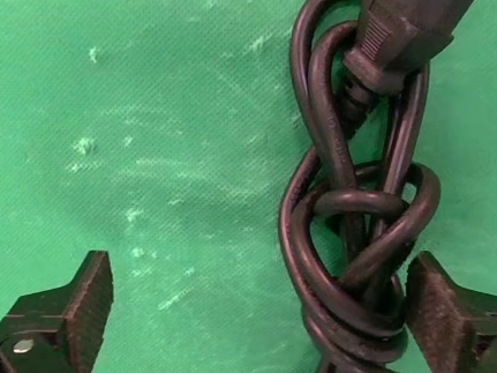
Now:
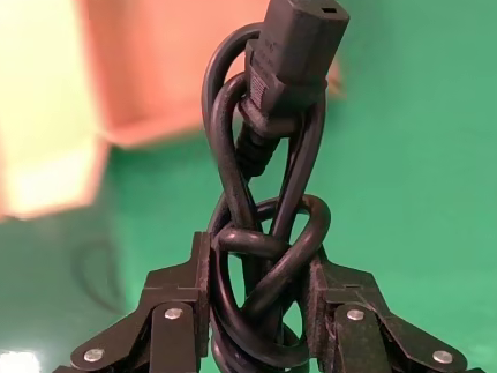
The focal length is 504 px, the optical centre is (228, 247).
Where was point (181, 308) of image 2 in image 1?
on the gripper
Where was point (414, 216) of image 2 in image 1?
out of view
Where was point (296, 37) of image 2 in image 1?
moved
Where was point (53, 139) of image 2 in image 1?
out of view
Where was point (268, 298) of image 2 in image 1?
moved
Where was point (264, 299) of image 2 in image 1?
moved
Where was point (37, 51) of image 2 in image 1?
out of view
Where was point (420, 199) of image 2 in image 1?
out of view
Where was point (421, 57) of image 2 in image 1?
out of view
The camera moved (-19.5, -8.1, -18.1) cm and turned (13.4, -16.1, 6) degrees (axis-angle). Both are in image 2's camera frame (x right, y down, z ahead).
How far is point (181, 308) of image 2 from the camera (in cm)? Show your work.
In image 1: it moves with the camera, so can't triangulate
Depth by eye ≈ 12.0 cm
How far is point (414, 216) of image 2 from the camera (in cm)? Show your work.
In image 1: out of view, so can't triangulate
Depth by eye ≈ 37.2 cm
